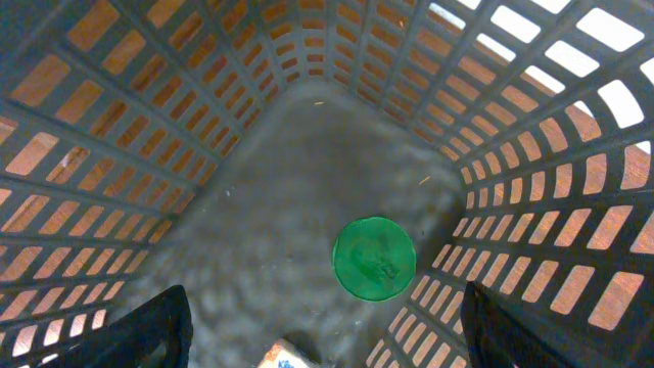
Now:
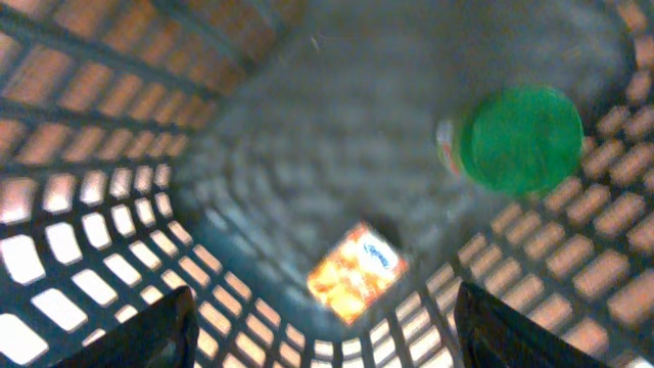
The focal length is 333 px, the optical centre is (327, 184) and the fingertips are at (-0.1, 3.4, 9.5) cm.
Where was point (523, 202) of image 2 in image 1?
[411, 305]
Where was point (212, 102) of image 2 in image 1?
[142, 250]
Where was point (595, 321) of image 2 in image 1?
out of view
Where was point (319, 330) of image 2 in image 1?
out of view
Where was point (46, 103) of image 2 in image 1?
out of view
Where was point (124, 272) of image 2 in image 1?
out of view
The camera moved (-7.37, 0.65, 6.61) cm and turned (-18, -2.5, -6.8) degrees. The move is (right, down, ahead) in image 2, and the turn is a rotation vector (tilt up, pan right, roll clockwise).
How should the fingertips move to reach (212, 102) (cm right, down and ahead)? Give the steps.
In image 1: (142, 250)
Lens distortion: small
With the camera's turn undone = (142, 250) rotated by (18, 2.5, 6.8) degrees = (161, 123)
Parallax in x = 161 - 212 = -51 px
Pixels from centre = 161 - 327 = -166 px
Depth = (focal length * move right - pixels from centre * move ahead) / parallax = (333 * (-7.37) - (-166) * 6.61) / (-51) = (-2454.21 - (-1097.26)) / (-51) = -1356.95 / (-51) = 26.6 cm
Right of the camera ≈ -9.3 cm
Down from the camera ≈ -6.6 cm
Offset = (right, down, depth) - fingertips = (-9.3, -6.6, 26.6) - (-0.1, 3.4, 9.5) = (-9.2, -10.0, 17.1) cm
Would closing now pinch that exact spot? no
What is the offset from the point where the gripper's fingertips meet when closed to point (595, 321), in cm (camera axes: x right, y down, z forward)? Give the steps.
In image 1: out of view, so can't triangulate
Depth by eye ≈ 16.2 cm
Right of the camera ≈ 13.2 cm
Down from the camera ≈ 6.7 cm
Offset = (right, down, depth) - fingertips = (13.2, 6.7, 16.2) - (-0.1, 3.4, 9.5) = (13.3, 3.3, 6.7) cm
Would closing now pinch that exact spot? no
